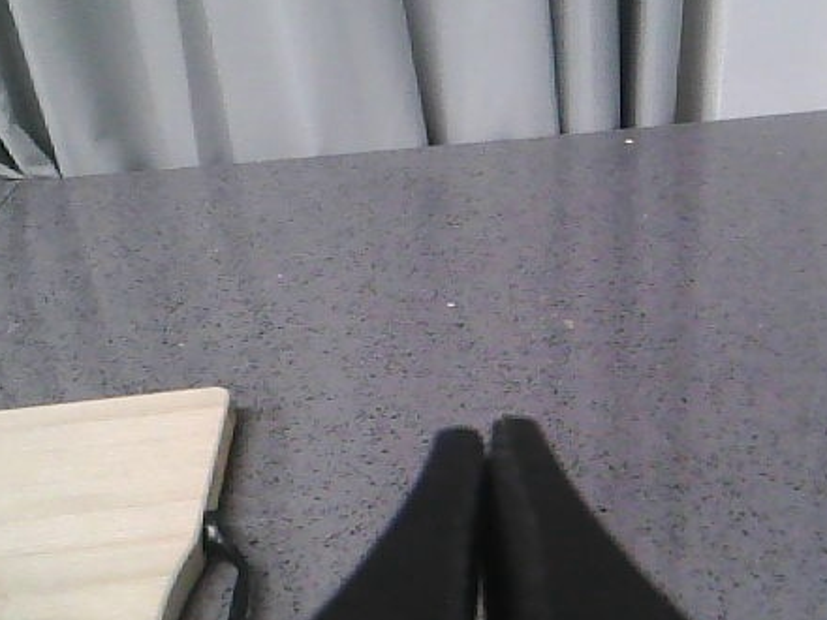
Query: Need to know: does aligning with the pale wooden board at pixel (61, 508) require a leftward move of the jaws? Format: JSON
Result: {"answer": true}
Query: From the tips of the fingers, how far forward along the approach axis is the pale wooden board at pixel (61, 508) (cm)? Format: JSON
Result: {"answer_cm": 22.5}
